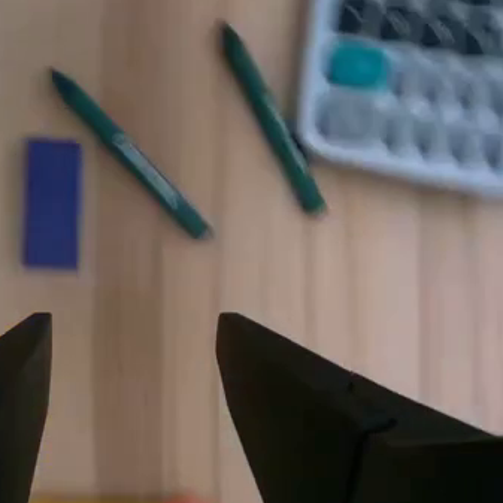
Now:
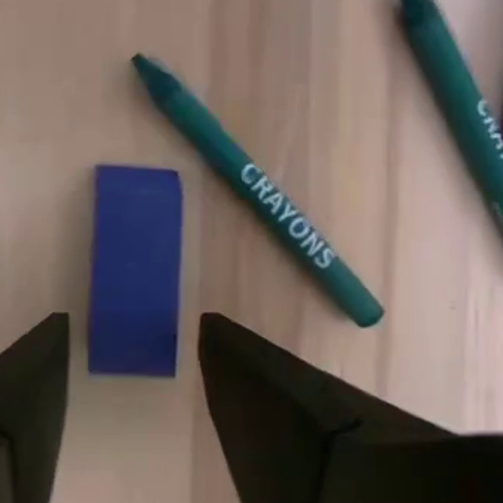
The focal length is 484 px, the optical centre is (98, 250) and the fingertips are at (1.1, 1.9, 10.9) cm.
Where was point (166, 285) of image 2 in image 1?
[71, 212]
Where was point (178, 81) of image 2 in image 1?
[77, 84]
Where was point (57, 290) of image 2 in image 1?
[1, 216]
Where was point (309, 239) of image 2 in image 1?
[160, 182]
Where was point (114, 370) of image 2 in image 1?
[40, 263]
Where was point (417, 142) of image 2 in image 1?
[234, 123]
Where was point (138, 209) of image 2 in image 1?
[54, 166]
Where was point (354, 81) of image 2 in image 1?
[193, 86]
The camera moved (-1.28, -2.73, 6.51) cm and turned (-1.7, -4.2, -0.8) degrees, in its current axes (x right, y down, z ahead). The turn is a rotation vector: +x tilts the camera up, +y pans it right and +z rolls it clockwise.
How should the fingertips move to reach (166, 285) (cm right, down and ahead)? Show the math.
In image 1: (71, 212)
Lens distortion: small
Without the rotation = (71, 212) rotated by (1.7, 4.2, 0.8) degrees = (107, 197)
Disparity in y = 197 - 285 = -88 px
Pixels from centre = 197 - 250 = -53 px
Depth = (focal length * move down - pixels from centre * move ahead) / disparity = (484 * (-2.73) - (-53) * 6.51) / (-88) = (-1321.32 - (-345.03)) / (-88) = -976.29 / (-88) = 11.1 cm
Right of the camera = (x - centre x) * depth / focal length = (166 - 98) * 11.1 / 484 = 1.6 cm
Down from the camera = (y - centre y) * depth / focal length = (285 - 250) * 11.1 / 484 = 0.8 cm
From the fingertips = (right, down, depth) - fingertips = (1.6, 0.8, 11.1) - (1.1, 1.9, 10.9) = (0.5, -1.1, 0.2) cm
Between the fingers? maybe
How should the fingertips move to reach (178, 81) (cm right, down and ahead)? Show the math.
In image 1: (77, 84)
Lens distortion: small
Without the rotation = (77, 84) rotated by (1.7, 4.2, 0.8) degrees = (115, 68)
Disparity in x = 115 - 178 = -63 px
Pixels from centre = 115 - 98 = 17 px
Depth = (focal length * move right - pixels from centre * move ahead) / disparity = (484 * (-1.28) - 17 * 6.51) / (-63) = (-619.52 - 110.67) / (-63) = -730.19 / (-63) = 11.6 cm
Right of the camera = (x - centre x) * depth / focal length = (178 - 98) * 11.6 / 484 = 1.9 cm
Down from the camera = (y - centre y) * depth / focal length = (81 - 250) * 11.6 / 484 = -4.1 cm
From the fingertips = (right, down, depth) - fingertips = (1.9, -4.1, 11.6) - (1.1, 1.9, 10.9) = (0.8, -6.0, 0.7) cm
Between the fingers? no
